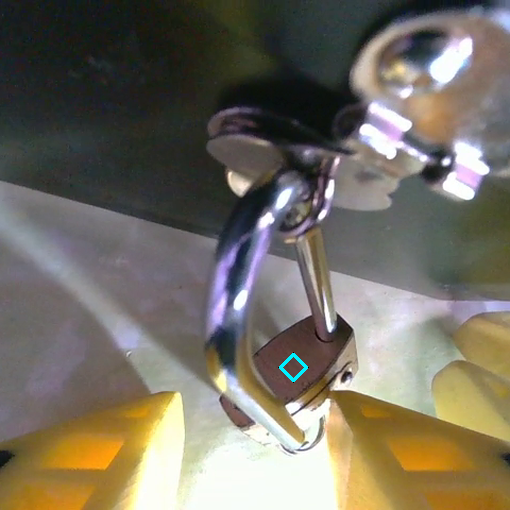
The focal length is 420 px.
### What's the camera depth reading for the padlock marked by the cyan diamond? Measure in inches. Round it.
4

